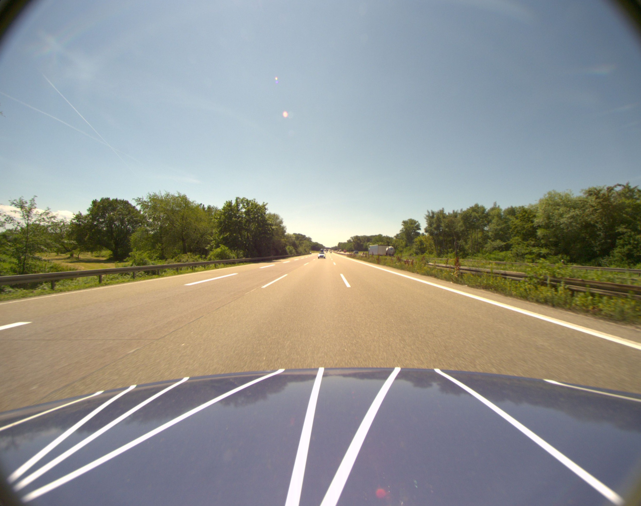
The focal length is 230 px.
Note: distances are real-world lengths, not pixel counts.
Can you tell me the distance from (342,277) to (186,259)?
17.7m

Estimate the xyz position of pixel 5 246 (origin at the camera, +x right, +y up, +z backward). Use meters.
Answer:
(-14.22, 0.40, -10.12)

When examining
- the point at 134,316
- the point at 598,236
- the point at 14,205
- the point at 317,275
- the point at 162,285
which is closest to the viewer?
the point at 134,316

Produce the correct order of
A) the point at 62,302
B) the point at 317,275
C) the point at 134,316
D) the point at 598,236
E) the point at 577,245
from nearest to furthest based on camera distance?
the point at 134,316, the point at 62,302, the point at 317,275, the point at 598,236, the point at 577,245

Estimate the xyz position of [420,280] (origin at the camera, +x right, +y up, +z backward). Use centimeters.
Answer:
(557, -139, -1269)

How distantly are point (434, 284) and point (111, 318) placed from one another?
12.1 m

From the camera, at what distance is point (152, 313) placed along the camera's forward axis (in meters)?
6.27

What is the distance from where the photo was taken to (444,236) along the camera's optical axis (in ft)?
195

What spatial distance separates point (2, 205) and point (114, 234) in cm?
6049

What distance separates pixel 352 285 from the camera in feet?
35.5

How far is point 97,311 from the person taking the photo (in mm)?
6450

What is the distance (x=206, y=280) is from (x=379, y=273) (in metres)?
11.9

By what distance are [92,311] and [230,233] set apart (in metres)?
34.3

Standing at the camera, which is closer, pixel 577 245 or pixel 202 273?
pixel 202 273

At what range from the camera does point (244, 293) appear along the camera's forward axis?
9.22 m

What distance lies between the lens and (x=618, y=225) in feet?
78.2

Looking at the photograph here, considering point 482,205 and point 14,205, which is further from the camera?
point 482,205

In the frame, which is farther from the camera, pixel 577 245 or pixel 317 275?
pixel 577 245

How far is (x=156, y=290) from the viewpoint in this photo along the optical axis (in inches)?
393

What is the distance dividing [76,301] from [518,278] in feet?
50.8

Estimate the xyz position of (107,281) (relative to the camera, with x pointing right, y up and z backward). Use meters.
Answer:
(-13.17, -1.58, -13.82)

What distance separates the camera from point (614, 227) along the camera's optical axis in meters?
24.1

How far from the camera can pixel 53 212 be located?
22618mm
